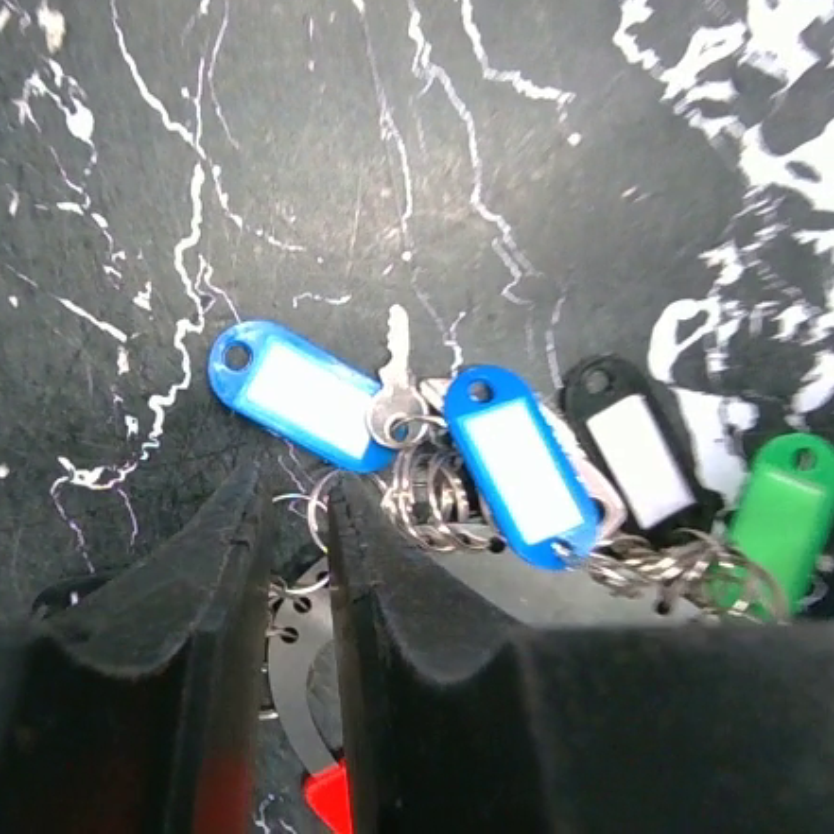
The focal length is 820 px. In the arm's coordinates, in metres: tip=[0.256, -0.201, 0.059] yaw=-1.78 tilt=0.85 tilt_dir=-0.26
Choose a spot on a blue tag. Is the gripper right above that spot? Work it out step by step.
Blue tag: at (280, 381)
Going straight down, the gripper lands at: (287, 459)
Offset right in the image ≈ -0.002 m
Offset up in the image ≈ 0.018 m
Image right, in the arm's axes = (cos(yaw), sin(yaw)) = (cos(-1.78), sin(-1.78)) = (-0.208, -0.978)
Image up, in the arm's axes = (-sin(yaw), cos(yaw)) = (0.978, -0.208)
Move = offset right · image right + offset up · image up = -0.002 · (-0.208, -0.978) + 0.018 · (0.978, -0.208) = (0.018, -0.002) m
Target = tip + move = (0.256, -0.201) + (0.018, -0.002) = (0.274, -0.203) m
Length of the move = √(0.018² + (-0.002)²) = 0.018 m
Lined up (within 0.02 m)? 0.018 < 0.02, so yes
